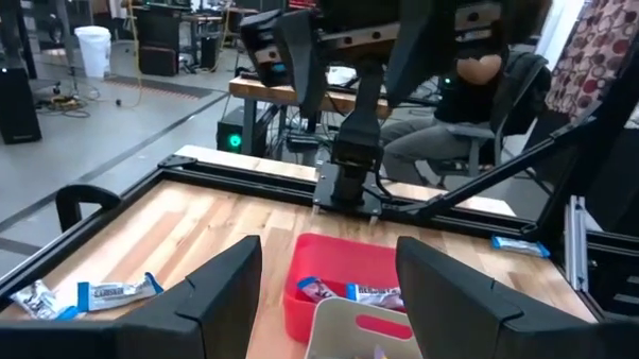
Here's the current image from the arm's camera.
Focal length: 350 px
* **the slim blue-and-white candy bar at pixel [104, 295] lateral position vs fingertips:** 23.6 cm left.
* **the slim blue-and-white candy bar at pixel [104, 295] approach depth from the gripper tips:** 23.0 cm.
* **gripper line to the slim blue-and-white candy bar at pixel [104, 295], vertical (wrist cam):** 18.7 cm down.
